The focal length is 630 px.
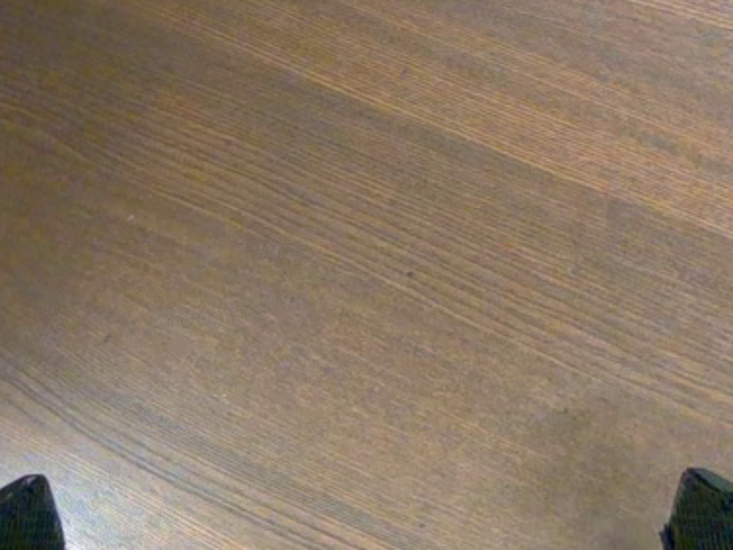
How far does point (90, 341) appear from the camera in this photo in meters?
0.413

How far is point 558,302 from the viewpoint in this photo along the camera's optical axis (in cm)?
37.4

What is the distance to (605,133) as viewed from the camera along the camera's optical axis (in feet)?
1.260

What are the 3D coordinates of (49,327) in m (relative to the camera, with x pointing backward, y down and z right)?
(-0.419, 0.035, -0.210)

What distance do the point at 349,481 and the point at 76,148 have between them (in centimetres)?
28.8

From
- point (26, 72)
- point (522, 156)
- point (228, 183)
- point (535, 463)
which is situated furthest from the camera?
point (26, 72)

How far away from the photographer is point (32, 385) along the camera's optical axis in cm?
41.5

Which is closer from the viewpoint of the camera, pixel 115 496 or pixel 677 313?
pixel 677 313

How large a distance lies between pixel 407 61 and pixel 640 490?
296 mm

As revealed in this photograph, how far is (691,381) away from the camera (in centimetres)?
35.7

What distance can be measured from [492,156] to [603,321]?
0.394 feet

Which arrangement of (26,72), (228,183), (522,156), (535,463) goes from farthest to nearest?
1. (26,72)
2. (228,183)
3. (522,156)
4. (535,463)

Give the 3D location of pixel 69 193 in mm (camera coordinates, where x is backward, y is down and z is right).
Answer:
(-430, -55, -202)

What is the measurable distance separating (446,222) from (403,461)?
0.147 metres

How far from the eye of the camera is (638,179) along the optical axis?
1.238 ft

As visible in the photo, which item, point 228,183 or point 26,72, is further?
point 26,72

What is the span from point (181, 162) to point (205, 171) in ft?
0.060

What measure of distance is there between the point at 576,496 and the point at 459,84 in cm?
25.9

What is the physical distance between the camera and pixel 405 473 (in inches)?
14.66

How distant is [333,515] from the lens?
375 mm

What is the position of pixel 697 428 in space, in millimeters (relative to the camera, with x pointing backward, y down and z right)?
(-353, 87, 187)

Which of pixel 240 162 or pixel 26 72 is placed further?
pixel 26 72

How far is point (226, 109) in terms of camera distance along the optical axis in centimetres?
42.2
